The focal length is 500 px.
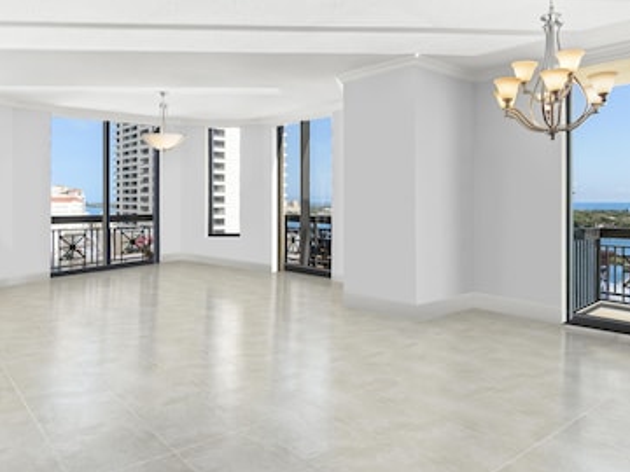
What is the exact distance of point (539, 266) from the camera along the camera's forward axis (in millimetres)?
4754

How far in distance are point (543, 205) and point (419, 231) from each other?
4.17 ft

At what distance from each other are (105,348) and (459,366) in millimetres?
2756

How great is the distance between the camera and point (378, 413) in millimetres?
2824

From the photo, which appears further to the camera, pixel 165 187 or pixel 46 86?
pixel 165 187

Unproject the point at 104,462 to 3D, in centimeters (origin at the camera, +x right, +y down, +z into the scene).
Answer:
(-91, 100, 247)

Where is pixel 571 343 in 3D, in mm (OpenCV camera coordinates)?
(2172, 910, 4002)

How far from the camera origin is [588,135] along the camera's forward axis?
4.60 metres

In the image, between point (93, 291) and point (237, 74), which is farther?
point (93, 291)

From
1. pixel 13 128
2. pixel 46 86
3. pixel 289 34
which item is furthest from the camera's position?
pixel 13 128

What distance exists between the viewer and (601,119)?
4518 millimetres

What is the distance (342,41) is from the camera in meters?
4.23

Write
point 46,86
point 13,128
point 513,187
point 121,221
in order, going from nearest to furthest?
point 513,187 → point 46,86 → point 13,128 → point 121,221

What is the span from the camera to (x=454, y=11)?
343cm

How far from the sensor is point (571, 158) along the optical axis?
4.56 meters

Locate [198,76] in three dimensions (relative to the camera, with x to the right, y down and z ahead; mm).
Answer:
(-1229, -1766, 5645)

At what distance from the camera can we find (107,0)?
3517 millimetres

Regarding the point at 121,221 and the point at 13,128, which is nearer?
the point at 13,128

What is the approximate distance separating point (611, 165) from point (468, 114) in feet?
5.21

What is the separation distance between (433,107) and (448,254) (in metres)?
1.55

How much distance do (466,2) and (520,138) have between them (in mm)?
2036

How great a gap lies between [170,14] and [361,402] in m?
2.99

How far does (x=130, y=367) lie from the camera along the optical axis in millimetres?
3782
